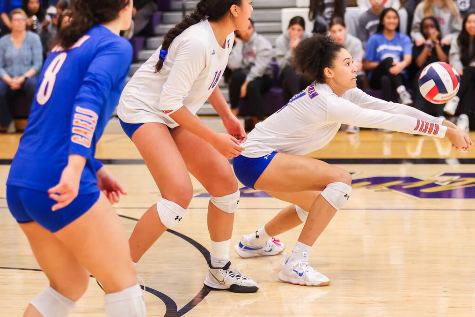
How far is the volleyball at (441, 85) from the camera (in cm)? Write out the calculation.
Edges: (438, 61), (438, 104)
Actual size ≈ 26.2 cm
Size in the image = 104 - 61 = 43 px
Focal length ≈ 1290 px
Depth = focal length * actual size / size in the image = 1290 * 26.2 / 43 = 786.0 cm
